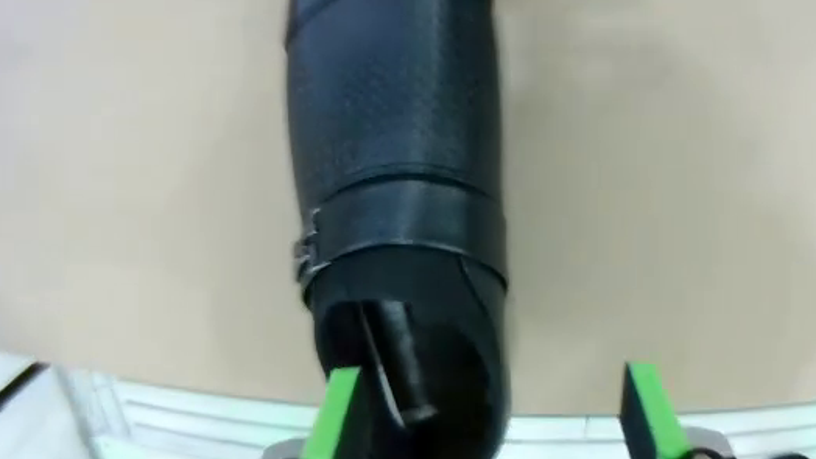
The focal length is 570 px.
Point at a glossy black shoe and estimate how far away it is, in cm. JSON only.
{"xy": [391, 58], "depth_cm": 18.9}
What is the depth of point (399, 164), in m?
0.182
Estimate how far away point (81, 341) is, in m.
0.305
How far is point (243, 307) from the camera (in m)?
0.287
